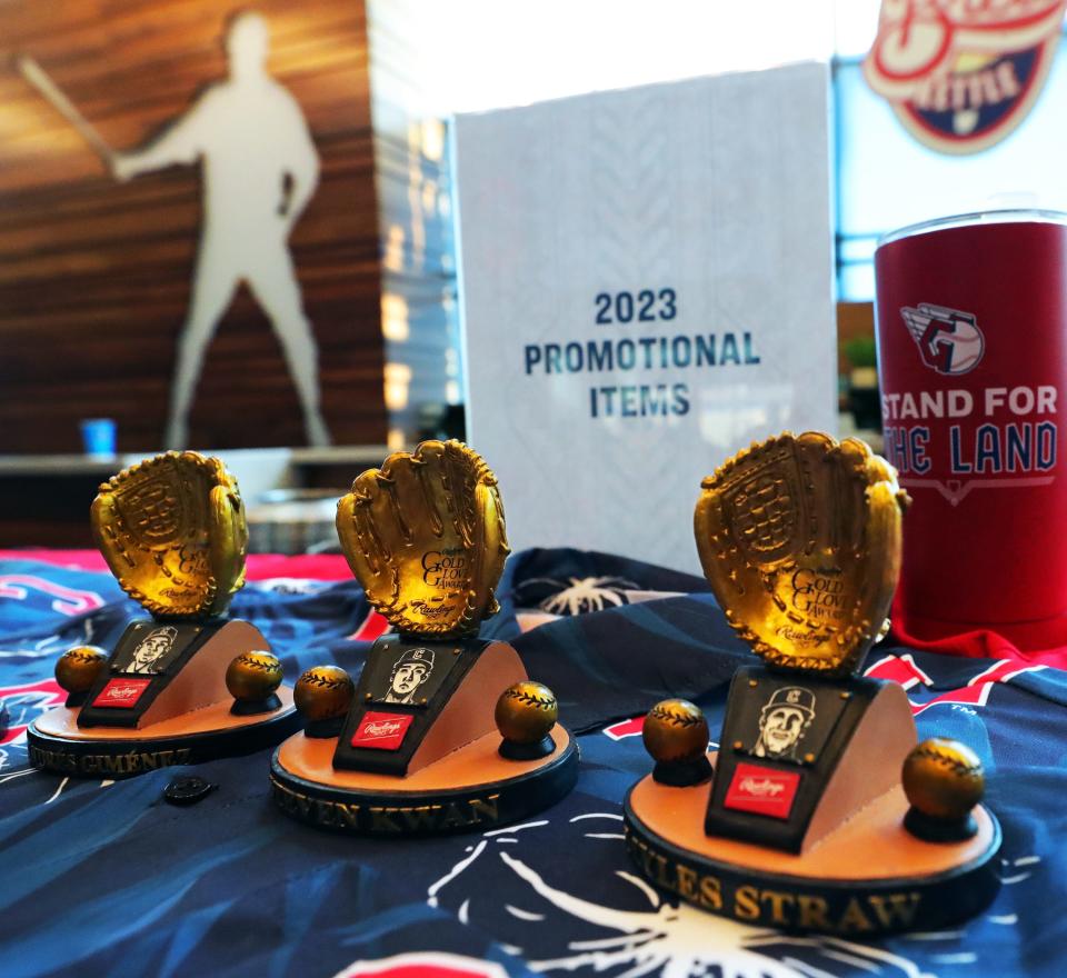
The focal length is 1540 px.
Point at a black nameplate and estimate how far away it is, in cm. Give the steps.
Position in the image: (780, 754)
Edges: (734, 838), (820, 680)
Apparent size = √((820 − 734)² + (838 − 680)²) = 180 px
True size ≈ 5.7 cm
Depth = focal length × true size ÷ apparent size = 1540 × 5.7 ÷ 180 = 48.8 cm
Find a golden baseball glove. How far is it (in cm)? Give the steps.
Position in the image: (803, 549)
Edges: (789, 433), (818, 671)
Apparent size = √((818 − 789)² + (671 − 433)²) = 240 px
True size ≈ 8.1 cm
Depth = focal length × true size ÷ apparent size = 1540 × 8.1 ÷ 240 = 52.0 cm
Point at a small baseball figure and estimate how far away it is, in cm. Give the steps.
Position in the image: (943, 790)
Edges: (940, 841), (944, 738)
Apparent size = √((944 − 940)² + (841 − 738)²) = 103 px
True size ≈ 3.2 cm
Depth = focal length × true size ÷ apparent size = 1540 × 3.2 ÷ 103 = 47.8 cm
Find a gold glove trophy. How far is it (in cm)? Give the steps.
Position in the image: (811, 721)
Edges: (785, 437), (829, 930)
Apparent size = √((829 − 785)² + (930 − 437)²) = 495 px
True size ≈ 15.9 cm
Depth = focal length × true size ÷ apparent size = 1540 × 15.9 ÷ 495 = 49.5 cm
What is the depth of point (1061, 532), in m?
0.765
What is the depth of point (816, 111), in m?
0.893
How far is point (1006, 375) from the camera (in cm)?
74.7
